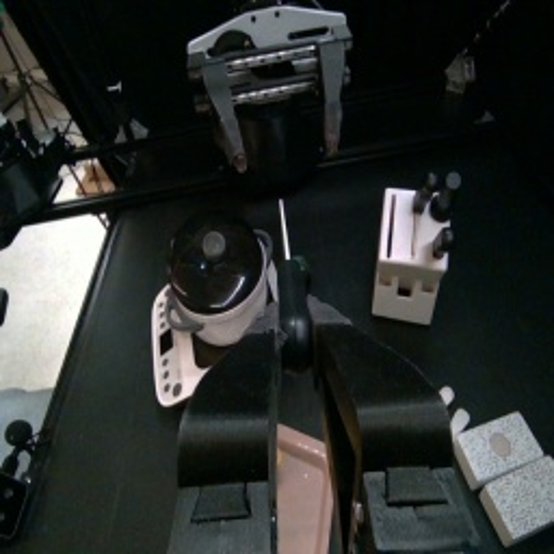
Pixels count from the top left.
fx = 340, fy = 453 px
What's farther from the viewpoint: the white knife block at (412, 254) or pixel (442, 146)?
pixel (442, 146)
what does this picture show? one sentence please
a black gripper holds a dark-handled tool with a thin metal shaft or blade over a black table with kitchen-style items on it.
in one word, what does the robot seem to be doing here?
grasping
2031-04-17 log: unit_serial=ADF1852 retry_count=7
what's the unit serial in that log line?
it's ADF1852
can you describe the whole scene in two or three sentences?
a gripper reaches over a black tabletop holding something with a dark handle and a thin metal end. on the left a white pot with a dark lid sits on a white device with buttons, and on the right there's a white holder with black handles sticking out and a couple of speckled blocks. another metal gripper is visible at the top, and the background is mostly dark.
